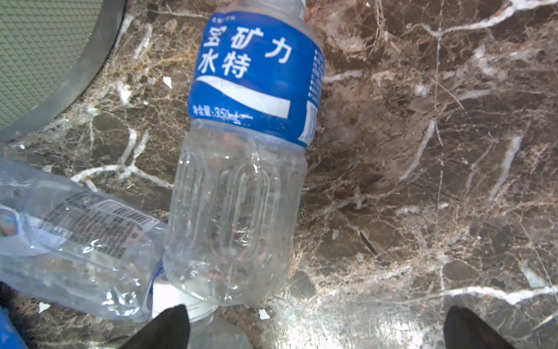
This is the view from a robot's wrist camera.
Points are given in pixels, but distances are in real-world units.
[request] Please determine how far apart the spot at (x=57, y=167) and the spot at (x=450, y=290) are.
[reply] 0.271 metres
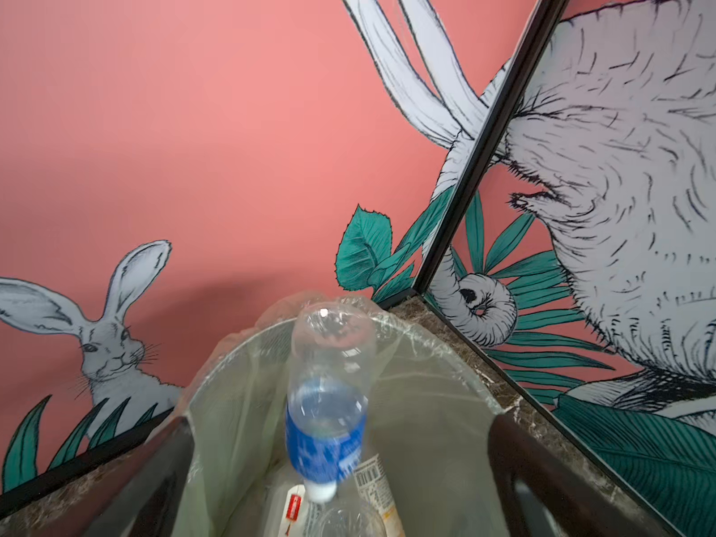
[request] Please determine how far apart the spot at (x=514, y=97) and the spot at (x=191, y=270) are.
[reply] 0.610 metres
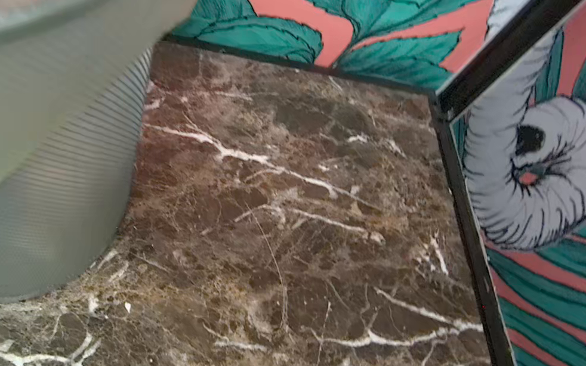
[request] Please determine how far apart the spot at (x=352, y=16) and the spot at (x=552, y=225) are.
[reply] 0.316 metres
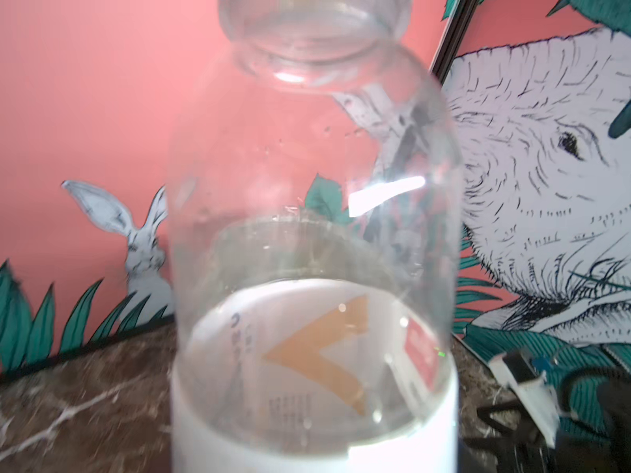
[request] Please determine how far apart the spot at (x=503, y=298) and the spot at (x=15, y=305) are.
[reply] 0.945 metres
